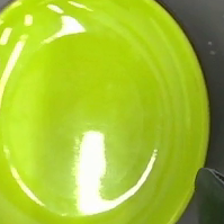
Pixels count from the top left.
Depth-wise, of the yellow-green plate at column 83, row 120 and the point at column 169, row 36, the nearer is the point at column 169, row 36.
The camera is separated from the point at column 55, row 79 by 25.1 centimetres.
Seen from the camera, the point at column 91, row 215 lies at a depth of 23.3 centimetres.
From the lens, the point at column 101, row 31 is about 23.7 centimetres away.
The point at column 78, row 0 appears at a camera distance of 23.5 centimetres.
The photo places the point at column 63, row 108 at a depth of 24.9 centimetres.
The point at column 142, row 140 has a depth from the camera of 22.6 centimetres.
